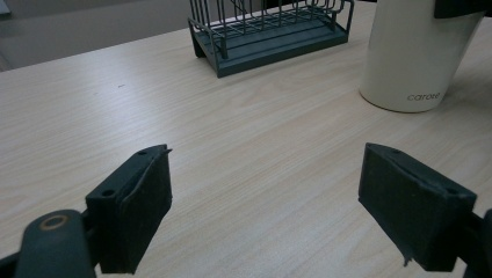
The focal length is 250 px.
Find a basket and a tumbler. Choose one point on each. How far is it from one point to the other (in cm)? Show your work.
Basket: at (269, 31), depth ≈ 40.9 cm
Tumbler: at (415, 57), depth ≈ 23.0 cm
Offset across the image ≈ 15.4 cm
Depth offset = 40.9 - 23.0 = 17.9 cm
Total distance = sqrt(offset across the image^2 + depth offset^2) = sqrt(15.4^2 + 17.9^2) = 23.6 cm
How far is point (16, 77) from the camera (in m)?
0.393
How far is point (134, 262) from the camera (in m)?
0.069
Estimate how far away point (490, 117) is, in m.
0.247
